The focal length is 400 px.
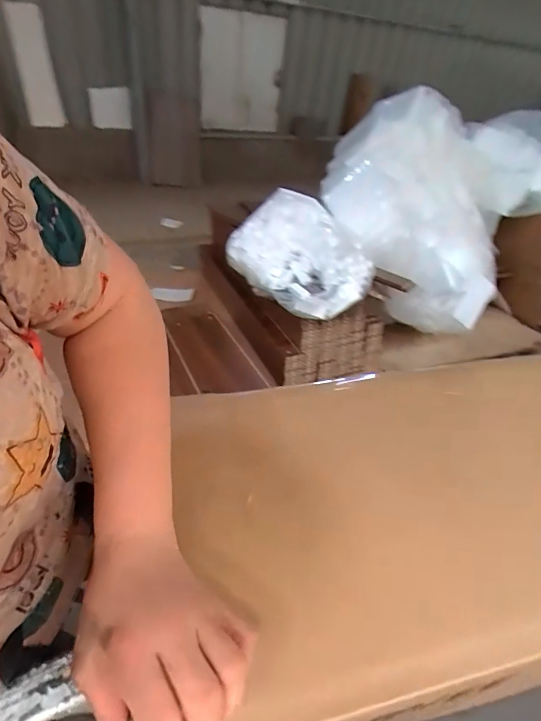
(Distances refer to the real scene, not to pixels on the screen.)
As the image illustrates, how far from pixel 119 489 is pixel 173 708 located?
141 mm

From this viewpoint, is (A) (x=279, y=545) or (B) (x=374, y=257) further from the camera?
(B) (x=374, y=257)

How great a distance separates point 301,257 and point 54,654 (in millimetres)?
1458

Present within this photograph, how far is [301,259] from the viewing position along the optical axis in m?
1.63

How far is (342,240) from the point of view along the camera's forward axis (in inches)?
58.28

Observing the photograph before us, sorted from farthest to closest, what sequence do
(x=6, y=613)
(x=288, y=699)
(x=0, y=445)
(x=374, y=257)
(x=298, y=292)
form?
(x=374, y=257), (x=298, y=292), (x=6, y=613), (x=288, y=699), (x=0, y=445)

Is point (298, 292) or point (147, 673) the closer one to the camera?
point (147, 673)

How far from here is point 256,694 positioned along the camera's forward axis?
9.74 inches

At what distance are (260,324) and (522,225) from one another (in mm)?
1430

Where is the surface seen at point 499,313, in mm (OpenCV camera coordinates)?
(1378, -281, 2412)

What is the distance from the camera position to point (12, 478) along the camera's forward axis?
213 millimetres

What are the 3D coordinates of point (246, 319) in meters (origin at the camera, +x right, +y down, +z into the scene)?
(-0.122, -0.209, 2.037)

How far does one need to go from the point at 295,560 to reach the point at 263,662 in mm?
73

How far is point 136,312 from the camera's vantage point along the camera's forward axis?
0.33 m

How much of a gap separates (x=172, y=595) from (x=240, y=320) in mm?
1870

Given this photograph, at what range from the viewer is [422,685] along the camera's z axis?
0.857ft

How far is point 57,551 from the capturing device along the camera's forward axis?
0.33 m

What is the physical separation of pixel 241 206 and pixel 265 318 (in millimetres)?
856

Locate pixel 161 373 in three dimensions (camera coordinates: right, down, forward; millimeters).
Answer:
(-93, 11, 343)

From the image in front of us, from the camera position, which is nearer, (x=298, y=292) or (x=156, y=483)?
(x=156, y=483)

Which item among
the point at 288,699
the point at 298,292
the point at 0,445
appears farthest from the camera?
the point at 298,292

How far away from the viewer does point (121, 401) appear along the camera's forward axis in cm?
32.2

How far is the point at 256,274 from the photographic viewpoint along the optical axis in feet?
5.09
